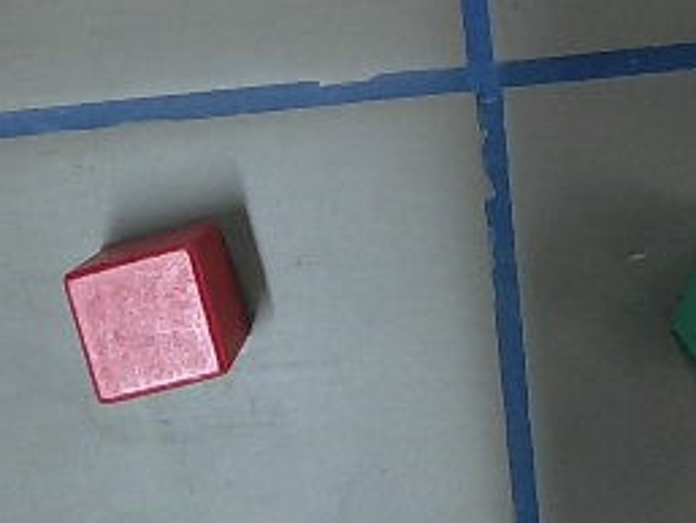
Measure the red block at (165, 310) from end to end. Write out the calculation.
Physical size ≈ 6.0 cm
Endpoints: (82, 335), (238, 290)
Size in the image = √((238 − 82)² + (335 − 290)²) = 162 px
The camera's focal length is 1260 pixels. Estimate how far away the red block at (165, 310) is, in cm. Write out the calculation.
Distance = focal length × physical size ÷ size in the image = 1260 × 6.0 ÷ 162 = 46.7 cm
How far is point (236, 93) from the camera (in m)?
0.48
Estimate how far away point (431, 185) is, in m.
0.48
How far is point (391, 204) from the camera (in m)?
0.48
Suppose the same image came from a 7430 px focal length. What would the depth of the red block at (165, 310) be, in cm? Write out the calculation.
Distance = focal length × physical size ÷ size in the image = 7430 × 6.0 ÷ 162 = 275.2 cm
